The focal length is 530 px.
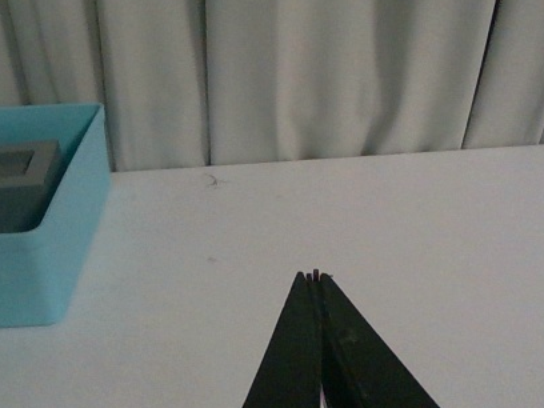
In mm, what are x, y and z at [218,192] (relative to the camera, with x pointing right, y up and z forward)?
(-63, 14, 613)

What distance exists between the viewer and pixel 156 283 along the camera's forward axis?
0.493 metres

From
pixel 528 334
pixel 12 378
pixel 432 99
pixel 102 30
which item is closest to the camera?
pixel 12 378

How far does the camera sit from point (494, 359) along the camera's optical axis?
42.5cm

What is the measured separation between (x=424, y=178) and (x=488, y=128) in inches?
4.63

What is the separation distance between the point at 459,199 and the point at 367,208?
106 millimetres

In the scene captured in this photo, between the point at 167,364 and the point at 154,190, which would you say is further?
the point at 154,190

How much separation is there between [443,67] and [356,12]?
4.96 inches

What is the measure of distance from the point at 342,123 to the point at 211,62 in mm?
178

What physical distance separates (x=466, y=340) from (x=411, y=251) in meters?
0.111

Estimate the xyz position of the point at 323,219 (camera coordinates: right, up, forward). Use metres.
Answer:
(0.054, -0.016, 0.570)

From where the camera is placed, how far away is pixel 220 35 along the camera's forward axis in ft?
1.804

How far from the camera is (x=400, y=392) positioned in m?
0.071

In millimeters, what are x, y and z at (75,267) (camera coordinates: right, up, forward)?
(-179, -57, 480)

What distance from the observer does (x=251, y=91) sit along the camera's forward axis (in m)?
0.598

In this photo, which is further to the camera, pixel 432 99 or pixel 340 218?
pixel 432 99

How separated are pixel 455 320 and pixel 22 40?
49.9 centimetres

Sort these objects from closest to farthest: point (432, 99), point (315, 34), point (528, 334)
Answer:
point (528, 334) < point (315, 34) < point (432, 99)

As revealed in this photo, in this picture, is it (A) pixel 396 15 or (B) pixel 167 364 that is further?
(A) pixel 396 15

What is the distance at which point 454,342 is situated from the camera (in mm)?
439

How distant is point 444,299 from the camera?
47.8 centimetres

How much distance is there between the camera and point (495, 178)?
2.084 feet

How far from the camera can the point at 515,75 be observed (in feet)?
2.047
